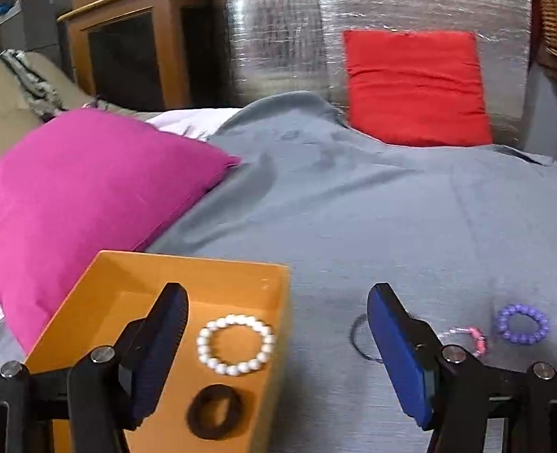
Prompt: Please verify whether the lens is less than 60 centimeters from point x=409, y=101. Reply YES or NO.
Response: NO.

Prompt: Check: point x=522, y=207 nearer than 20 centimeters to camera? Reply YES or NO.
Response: NO.

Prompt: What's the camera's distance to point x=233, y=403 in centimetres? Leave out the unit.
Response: 22.7

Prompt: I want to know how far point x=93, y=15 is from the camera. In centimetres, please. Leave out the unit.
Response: 75.0

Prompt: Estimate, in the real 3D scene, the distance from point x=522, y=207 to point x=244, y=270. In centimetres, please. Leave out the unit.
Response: 44.8

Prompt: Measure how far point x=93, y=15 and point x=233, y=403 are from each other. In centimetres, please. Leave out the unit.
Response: 107.8

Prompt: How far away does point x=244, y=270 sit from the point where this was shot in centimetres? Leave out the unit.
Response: 28.4

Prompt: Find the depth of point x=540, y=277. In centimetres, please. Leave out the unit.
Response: 30.0

